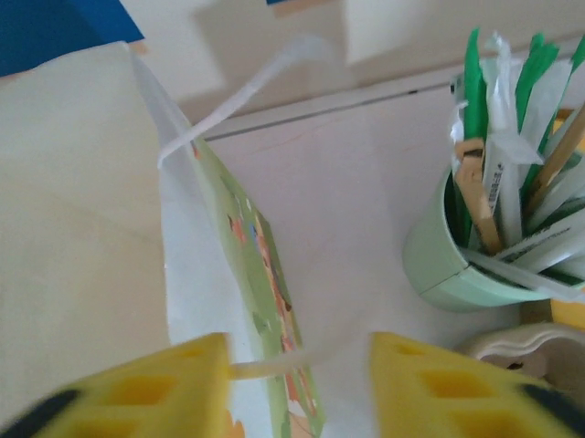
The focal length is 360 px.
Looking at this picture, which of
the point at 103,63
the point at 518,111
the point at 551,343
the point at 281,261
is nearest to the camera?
the point at 103,63

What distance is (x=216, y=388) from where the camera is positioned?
0.077m

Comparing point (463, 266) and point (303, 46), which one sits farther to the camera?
point (303, 46)

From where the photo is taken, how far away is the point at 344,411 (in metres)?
0.334

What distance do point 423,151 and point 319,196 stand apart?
0.425ft

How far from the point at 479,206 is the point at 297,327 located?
0.716ft

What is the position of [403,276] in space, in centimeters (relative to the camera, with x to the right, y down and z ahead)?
(11.3, 5.9, 36.6)

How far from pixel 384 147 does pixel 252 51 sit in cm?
18.1

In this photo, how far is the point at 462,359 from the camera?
0.244 feet

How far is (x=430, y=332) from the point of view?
34.5 cm

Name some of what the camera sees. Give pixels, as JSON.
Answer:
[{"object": "white paper bag", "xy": [265, 265]}]

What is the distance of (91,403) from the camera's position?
0.060 meters

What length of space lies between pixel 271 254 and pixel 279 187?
0.304ft

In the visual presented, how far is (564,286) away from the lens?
0.193m

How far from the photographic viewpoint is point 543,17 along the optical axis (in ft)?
1.348

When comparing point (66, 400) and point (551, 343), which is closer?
point (66, 400)

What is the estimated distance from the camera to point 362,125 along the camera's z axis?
1.413 feet

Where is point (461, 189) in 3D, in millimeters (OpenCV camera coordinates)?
(96, -17, 205)
